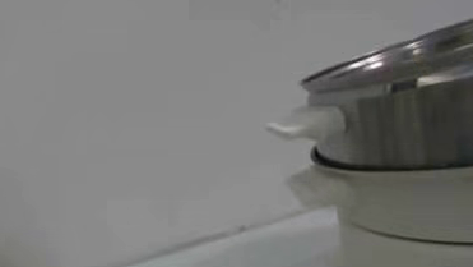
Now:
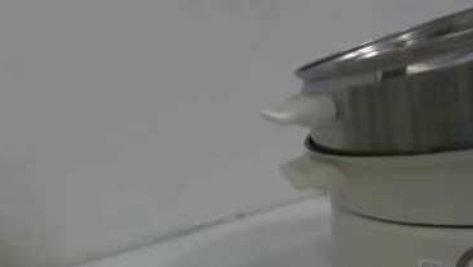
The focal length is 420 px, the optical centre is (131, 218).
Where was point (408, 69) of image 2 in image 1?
[419, 81]
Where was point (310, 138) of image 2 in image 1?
[316, 151]
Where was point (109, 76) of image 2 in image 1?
[107, 87]
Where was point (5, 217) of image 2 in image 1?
[2, 231]
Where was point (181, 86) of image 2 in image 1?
[181, 97]
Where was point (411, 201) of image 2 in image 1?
[425, 217]
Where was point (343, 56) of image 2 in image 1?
[349, 66]
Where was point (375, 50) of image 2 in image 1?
[381, 60]
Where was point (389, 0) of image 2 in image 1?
[390, 10]
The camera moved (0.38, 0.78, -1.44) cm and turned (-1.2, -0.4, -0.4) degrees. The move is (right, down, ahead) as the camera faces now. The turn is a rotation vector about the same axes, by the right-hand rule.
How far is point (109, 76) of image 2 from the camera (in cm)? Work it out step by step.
Match in image 1: (107, 87)
Lens distortion: small
Without the rotation = (107, 87) rotated by (1.2, 0.4, 0.4) degrees = (111, 77)
Shift in x = 111 - 109 = 2 px, too small to triangulate
Depth by eye: about 67.0 cm
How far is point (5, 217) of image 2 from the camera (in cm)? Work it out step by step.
Match in image 1: (2, 231)
Lens distortion: small
Without the rotation = (2, 231) rotated by (1.2, 0.4, 0.4) degrees = (5, 221)
Shift in y = 221 - 217 = 4 px, too small to triangulate
Depth by eye: about 75.6 cm
